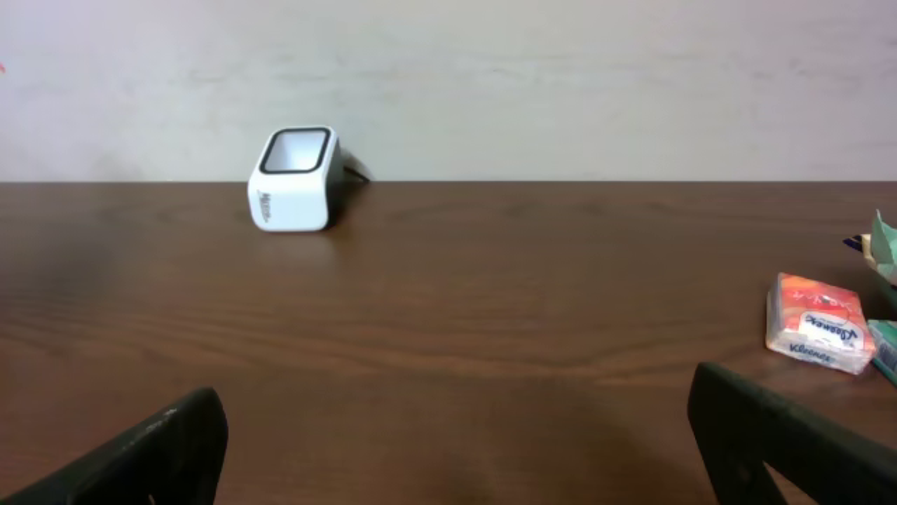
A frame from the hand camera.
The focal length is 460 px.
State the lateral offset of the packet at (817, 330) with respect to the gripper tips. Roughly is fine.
Right: 25 centimetres.

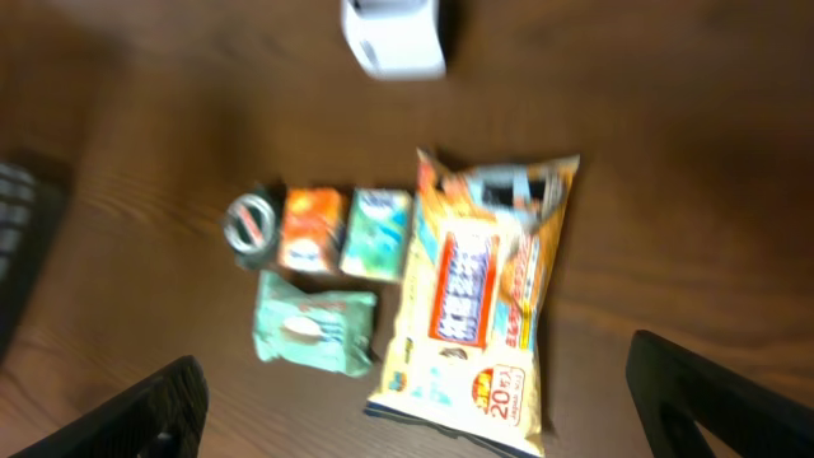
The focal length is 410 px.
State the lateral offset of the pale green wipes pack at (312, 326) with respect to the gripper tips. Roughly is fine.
Left: 8 centimetres.

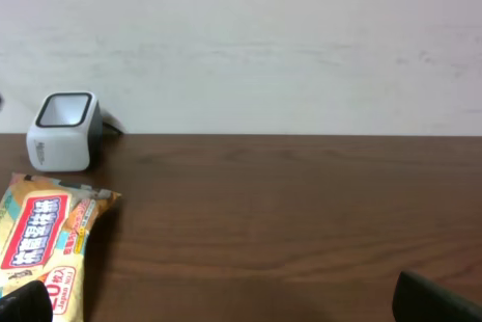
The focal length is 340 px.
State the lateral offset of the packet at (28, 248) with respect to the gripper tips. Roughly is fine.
Left: 17 centimetres.

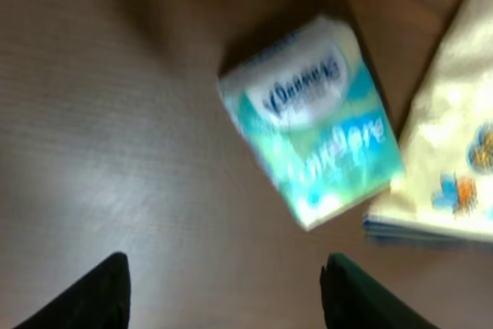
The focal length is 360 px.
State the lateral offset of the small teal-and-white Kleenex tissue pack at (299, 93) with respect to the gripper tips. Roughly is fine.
Right: 3 centimetres.

